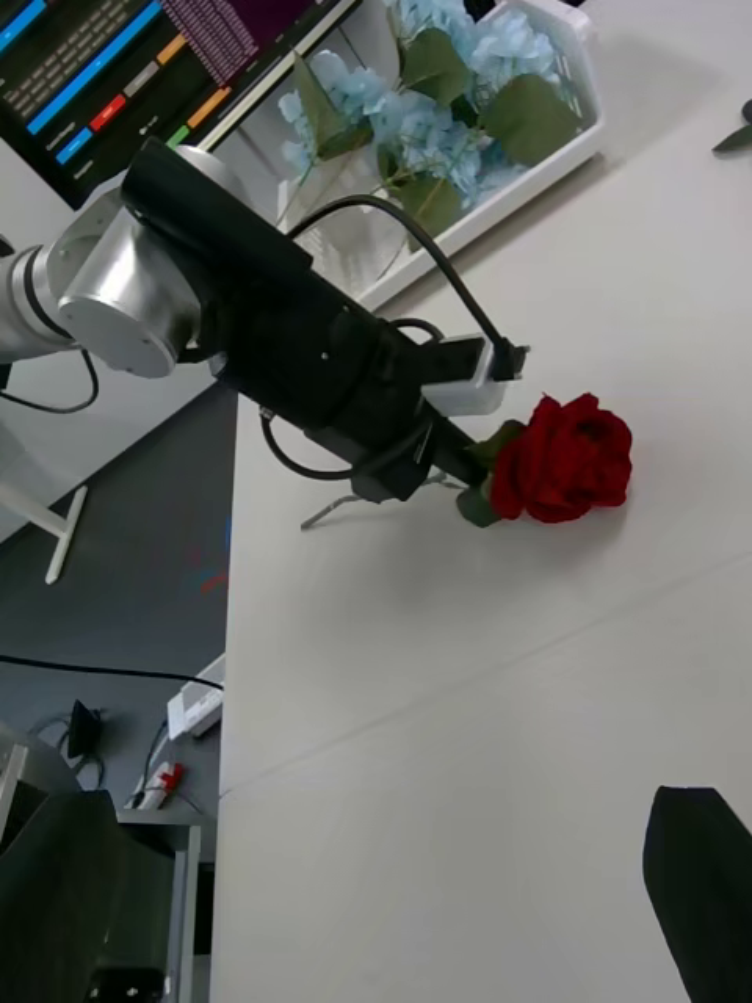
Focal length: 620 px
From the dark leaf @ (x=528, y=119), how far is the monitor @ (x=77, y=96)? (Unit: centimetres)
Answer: 156.2 cm
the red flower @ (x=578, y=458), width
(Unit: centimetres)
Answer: I'd say 8.0 cm.
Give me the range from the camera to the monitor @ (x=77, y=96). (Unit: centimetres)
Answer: Its depth is about 165.3 cm.
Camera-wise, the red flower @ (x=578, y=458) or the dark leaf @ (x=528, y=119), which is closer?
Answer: Should be the red flower.
